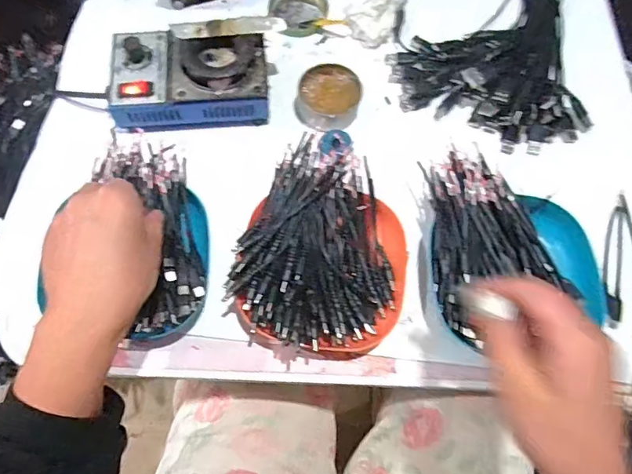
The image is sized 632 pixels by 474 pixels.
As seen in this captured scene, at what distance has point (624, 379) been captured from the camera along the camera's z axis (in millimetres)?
401

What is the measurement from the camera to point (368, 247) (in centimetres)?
41.6

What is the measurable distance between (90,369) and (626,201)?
477 mm

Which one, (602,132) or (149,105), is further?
(602,132)

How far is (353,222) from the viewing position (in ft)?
1.365

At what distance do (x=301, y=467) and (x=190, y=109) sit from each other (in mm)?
363

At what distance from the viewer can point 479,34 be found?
522mm

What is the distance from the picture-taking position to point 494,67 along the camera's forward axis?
48.2 centimetres

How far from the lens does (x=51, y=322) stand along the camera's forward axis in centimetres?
28.8

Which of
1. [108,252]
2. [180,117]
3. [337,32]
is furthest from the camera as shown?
[337,32]

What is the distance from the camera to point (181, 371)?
1.296 feet

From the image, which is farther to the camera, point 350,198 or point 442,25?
point 442,25

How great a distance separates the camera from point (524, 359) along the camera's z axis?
277 millimetres

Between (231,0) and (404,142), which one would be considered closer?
(404,142)

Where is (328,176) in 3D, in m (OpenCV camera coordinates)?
(0.011, -0.052, 0.413)

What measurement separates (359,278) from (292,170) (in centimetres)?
10.8

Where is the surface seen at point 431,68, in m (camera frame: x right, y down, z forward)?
(0.120, -0.176, 0.508)

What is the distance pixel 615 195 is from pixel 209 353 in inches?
15.92

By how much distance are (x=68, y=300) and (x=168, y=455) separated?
0.273 metres

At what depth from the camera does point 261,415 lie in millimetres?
458

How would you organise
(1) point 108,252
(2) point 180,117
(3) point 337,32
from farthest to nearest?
(3) point 337,32, (2) point 180,117, (1) point 108,252

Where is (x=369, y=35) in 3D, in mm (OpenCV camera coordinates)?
(57, -214, 516)

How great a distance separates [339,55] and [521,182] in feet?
0.747
